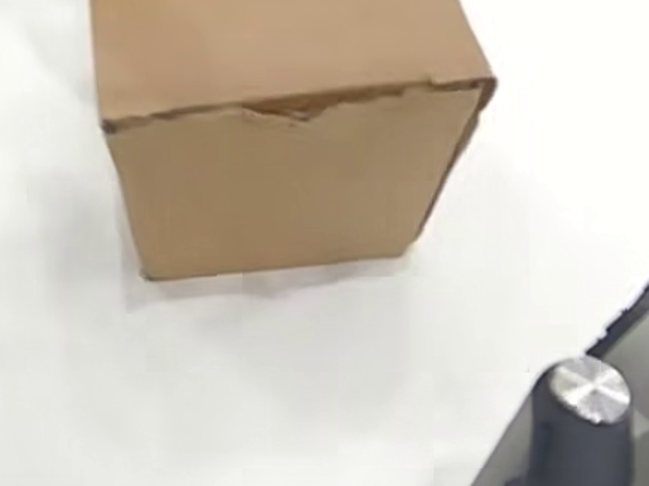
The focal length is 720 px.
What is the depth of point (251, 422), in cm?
19.3
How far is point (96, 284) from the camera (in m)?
0.215
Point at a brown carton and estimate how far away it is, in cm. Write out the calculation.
Location: (292, 71)
Edge pixels: (95, 78), (480, 50)
Span in pixels = sqrt((480 - 95)**2 + (78 - 50)**2) = 386 px
Physical span ~ 8.1 cm
Distance from the camera = focal length * physical span / span in pixels = 720 * 8.1 / 386 = 15.1 cm
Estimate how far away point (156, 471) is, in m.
0.188
